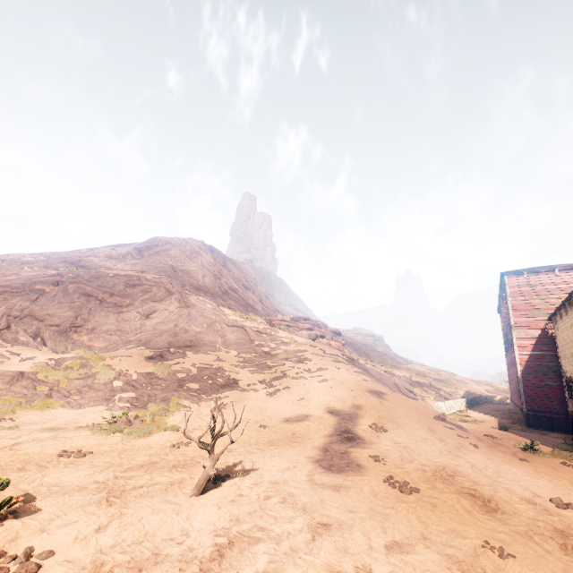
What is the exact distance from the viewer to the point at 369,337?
73062mm

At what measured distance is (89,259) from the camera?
35812 mm

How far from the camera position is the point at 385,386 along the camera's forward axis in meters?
21.6

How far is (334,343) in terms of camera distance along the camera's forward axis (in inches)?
1385

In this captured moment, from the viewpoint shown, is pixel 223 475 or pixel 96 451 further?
pixel 96 451

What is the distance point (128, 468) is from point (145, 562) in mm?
3882

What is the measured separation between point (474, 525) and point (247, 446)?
6.30m

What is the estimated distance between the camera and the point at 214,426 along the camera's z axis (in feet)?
21.7

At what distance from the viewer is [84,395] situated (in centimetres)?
1341

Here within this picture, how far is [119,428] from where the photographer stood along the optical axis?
34.8 feet

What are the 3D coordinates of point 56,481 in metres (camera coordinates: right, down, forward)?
(-5.04, 4.27, 6.29)

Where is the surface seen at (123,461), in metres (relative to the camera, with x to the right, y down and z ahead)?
(-4.37, 4.68, 7.66)

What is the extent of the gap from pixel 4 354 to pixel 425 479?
20909mm

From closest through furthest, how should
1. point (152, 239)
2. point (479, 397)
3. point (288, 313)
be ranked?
point (479, 397), point (152, 239), point (288, 313)

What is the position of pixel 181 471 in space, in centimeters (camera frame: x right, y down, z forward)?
(-270, 474, 734)

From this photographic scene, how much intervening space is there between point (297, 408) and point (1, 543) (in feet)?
33.6

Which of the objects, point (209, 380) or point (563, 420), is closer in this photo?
point (209, 380)

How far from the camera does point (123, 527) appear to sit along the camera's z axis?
4.71m

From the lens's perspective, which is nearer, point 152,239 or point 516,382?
point 516,382

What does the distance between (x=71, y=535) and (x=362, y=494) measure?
18.5 feet

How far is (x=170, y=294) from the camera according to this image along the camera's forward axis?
2606cm

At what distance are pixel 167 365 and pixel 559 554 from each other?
16238 mm

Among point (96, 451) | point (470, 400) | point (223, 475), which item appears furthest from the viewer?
point (470, 400)
